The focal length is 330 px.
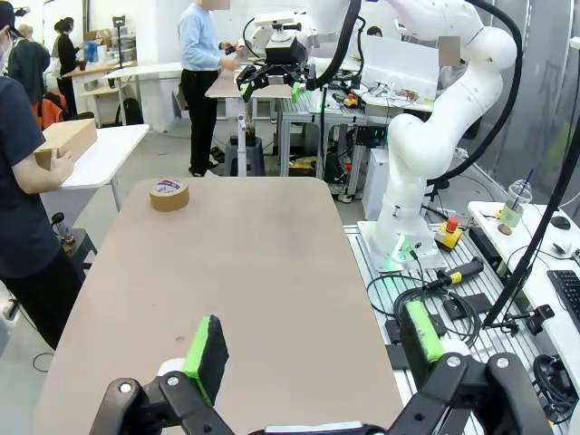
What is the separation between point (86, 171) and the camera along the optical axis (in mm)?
1042

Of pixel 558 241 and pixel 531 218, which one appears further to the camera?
pixel 531 218

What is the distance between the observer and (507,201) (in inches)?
36.51

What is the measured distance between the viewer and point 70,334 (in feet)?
1.62

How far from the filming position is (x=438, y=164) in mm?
714

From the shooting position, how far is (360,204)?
261.3 cm

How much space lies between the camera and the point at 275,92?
6.816 feet

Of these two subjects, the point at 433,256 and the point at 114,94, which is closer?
the point at 433,256

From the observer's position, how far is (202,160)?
2.59m

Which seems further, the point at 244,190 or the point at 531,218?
the point at 531,218

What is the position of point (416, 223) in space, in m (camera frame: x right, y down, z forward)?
(0.369, 0.005, 0.904)

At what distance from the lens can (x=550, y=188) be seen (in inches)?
92.94

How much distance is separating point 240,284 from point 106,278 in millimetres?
295

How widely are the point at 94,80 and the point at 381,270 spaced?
4278 mm

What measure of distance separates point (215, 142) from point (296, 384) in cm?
346.5

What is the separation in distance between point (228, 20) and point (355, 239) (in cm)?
361.7

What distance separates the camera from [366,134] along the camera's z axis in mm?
2391

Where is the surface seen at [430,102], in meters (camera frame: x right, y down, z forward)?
(1.045, -0.881, 2.171)

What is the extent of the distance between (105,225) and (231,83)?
1.44 m

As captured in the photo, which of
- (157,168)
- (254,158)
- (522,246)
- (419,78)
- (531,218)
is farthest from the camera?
(157,168)

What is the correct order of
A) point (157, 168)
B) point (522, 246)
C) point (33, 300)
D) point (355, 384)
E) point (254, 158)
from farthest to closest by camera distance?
point (157, 168)
point (254, 158)
point (522, 246)
point (33, 300)
point (355, 384)

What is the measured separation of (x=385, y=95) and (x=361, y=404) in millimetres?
2299

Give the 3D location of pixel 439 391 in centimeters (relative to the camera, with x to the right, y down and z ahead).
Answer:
(4.3, 4.8, 7.7)
